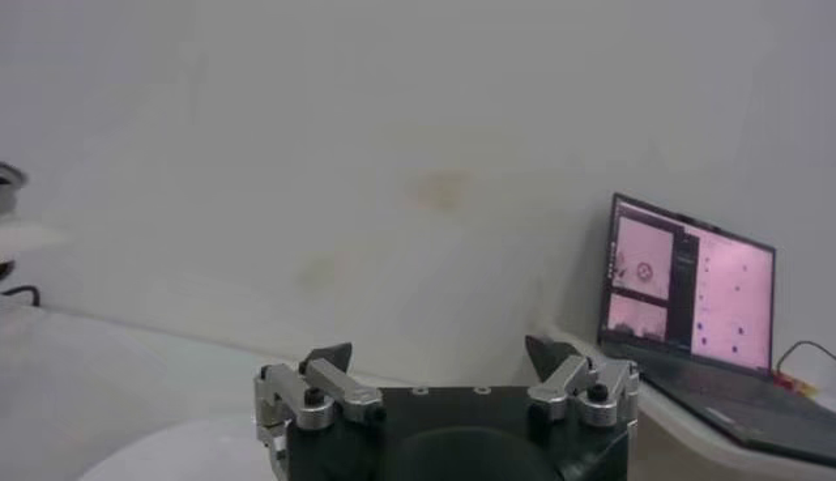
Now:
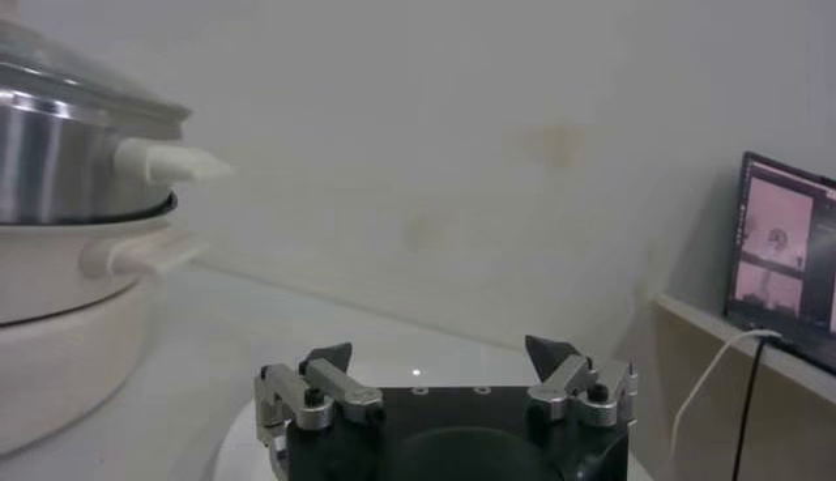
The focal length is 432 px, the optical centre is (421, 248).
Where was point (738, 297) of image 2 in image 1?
[611, 327]
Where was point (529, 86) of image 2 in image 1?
[414, 136]
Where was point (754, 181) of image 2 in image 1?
[622, 219]
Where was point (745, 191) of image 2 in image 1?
[614, 229]
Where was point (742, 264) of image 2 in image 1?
[614, 296]
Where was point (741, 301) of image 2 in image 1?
[613, 330]
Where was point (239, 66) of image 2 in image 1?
[121, 118]
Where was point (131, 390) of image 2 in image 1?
out of view
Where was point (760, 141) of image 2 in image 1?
[628, 183]
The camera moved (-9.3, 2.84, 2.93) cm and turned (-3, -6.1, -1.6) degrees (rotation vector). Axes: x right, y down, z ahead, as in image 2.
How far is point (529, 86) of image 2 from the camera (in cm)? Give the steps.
Match in image 1: (414, 136)
Lens distortion: small
Without the rotation = (414, 136) rotated by (3, 6.1, 1.6) degrees = (464, 111)
Shift in x = 464 - 529 = -65 px
Pixels from centre = 464 - 421 = 43 px
Depth = (focal length * move right - pixels from centre * move ahead) / shift = (432 * (-9.3) - 43 * 2.93) / (-65) = (-4017.6 - 125.99) / (-65) = -4143.59 / (-65) = 63.7 cm
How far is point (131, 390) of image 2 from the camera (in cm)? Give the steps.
Match in image 1: out of view, so can't triangulate
Estimated depth ≈ 33.9 cm
